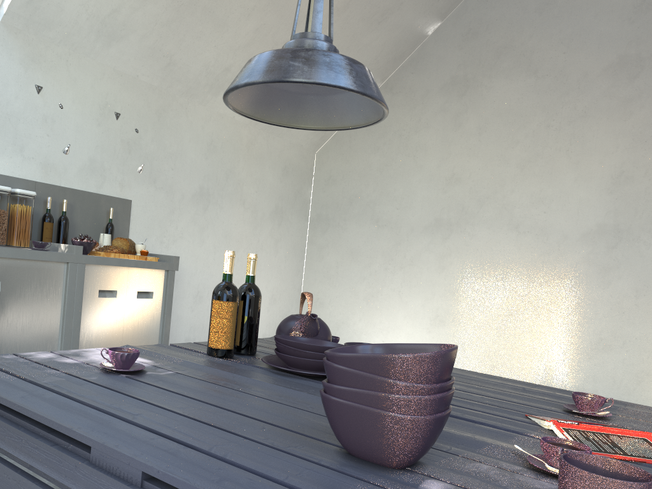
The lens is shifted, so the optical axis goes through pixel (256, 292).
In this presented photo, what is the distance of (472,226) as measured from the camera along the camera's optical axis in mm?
4961

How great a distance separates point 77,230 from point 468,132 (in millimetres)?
3508

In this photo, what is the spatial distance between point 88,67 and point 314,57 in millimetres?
2942

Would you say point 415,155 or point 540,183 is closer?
point 540,183

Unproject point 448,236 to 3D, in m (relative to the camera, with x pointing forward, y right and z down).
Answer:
(5.09, 1.75, -0.51)

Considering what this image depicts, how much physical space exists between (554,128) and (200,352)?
408 cm

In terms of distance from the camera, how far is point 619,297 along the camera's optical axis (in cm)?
427

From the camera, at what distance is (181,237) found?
15.0 ft

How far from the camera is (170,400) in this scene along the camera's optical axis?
120cm

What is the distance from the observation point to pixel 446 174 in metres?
5.12

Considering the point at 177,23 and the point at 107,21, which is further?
the point at 177,23

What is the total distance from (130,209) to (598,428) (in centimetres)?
347

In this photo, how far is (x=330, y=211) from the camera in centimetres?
587

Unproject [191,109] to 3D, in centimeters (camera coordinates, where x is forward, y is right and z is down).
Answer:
(452, -51, -148)

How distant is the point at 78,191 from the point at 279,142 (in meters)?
2.36

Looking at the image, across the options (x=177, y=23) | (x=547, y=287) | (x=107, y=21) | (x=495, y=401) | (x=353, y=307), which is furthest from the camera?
(x=353, y=307)

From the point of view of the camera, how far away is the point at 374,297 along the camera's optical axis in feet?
18.1

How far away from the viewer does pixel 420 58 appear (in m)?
5.29

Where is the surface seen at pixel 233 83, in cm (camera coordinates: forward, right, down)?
(136, -5, -51)

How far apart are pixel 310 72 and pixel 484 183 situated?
13.6ft

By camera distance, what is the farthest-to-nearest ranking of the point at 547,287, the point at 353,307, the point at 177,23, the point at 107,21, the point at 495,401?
1. the point at 353,307
2. the point at 547,287
3. the point at 177,23
4. the point at 107,21
5. the point at 495,401

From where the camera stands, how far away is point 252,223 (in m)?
5.28
